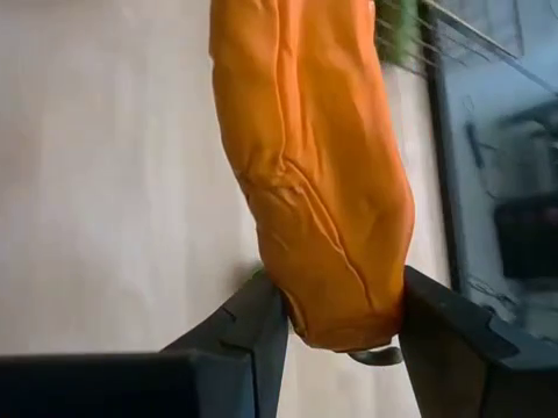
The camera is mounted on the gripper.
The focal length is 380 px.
<question>Compared with the orange pepper near <337, 307>, is the surface at <462, 137> farther from the camera? (yes/no)</question>
<answer>Yes</answer>
<question>Need depth of the surface at <467, 146> from the camera. No need to be exact.</question>
<answer>Somewhere near 221 cm.</answer>
<question>In three-dimensional space, how far apart are the surface at <333, 85> and the orange pepper near <337, 307>? No need to be exact.</question>
<answer>5 cm or so.</answer>
<question>Which is farther from the spot the photo was taken from, the surface at <44, 344> or the surface at <333, 85>?</question>
<answer>I'd go with the surface at <44, 344>.</answer>
<question>Checking: how far is the surface at <422, 221> from my camera right now? No need to be exact.</question>
<answer>46 cm.</answer>
<question>which is nearer, the surface at <106, 38> or the surface at <557, 223></question>
<answer>The nearer one is the surface at <106, 38>.</answer>
<question>Estimate, in the real 3D scene, the distance from the surface at <462, 137> to the surface at <422, 221>. No need to be exact.</question>
<answer>Around 201 cm.</answer>
